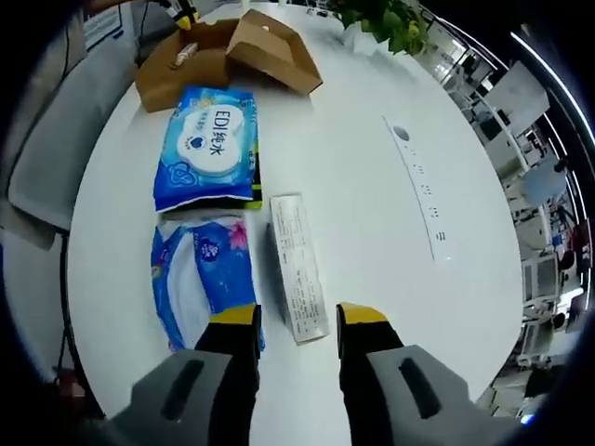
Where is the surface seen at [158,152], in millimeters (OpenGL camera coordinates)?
(-197, 94, -213)

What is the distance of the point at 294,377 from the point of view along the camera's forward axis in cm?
16.1

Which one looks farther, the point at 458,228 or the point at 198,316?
the point at 458,228

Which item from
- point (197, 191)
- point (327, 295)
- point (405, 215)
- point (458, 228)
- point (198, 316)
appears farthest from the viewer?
point (458, 228)

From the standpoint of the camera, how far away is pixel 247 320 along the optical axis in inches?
3.40

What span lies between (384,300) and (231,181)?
21.8cm

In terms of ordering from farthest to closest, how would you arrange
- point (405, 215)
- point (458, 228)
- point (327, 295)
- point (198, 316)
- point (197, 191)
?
1. point (458, 228)
2. point (405, 215)
3. point (327, 295)
4. point (197, 191)
5. point (198, 316)

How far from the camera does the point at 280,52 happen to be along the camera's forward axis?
0.314m

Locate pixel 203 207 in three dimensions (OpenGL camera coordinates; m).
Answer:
(-0.108, 0.013, -0.203)

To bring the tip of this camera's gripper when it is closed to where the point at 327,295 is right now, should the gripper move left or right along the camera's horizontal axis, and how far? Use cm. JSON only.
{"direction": "right", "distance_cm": 2.0}

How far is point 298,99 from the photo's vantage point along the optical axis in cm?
29.5

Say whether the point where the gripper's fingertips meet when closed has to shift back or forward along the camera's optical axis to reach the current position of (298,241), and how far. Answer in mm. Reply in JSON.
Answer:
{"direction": "forward", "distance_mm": 22}

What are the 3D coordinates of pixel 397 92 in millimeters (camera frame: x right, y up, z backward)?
(268, 346, -401)

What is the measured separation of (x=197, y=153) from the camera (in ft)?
0.572

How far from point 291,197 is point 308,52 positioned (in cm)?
35.3

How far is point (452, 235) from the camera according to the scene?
0.882ft

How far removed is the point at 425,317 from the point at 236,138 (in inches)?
13.29

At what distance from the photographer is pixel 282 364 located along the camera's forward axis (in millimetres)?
164

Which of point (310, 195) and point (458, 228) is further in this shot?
point (458, 228)

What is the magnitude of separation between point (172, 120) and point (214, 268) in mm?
199

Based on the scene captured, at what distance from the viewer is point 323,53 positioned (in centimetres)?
40.4

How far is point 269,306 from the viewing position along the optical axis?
18.4 cm

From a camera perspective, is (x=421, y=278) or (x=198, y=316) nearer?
(x=198, y=316)

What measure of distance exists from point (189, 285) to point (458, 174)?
530 mm

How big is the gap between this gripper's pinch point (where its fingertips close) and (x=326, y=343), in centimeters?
9.8

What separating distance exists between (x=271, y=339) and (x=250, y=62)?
0.345 m

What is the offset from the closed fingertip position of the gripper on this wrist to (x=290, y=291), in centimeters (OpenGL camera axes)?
(-1.7, 0.3, -0.7)
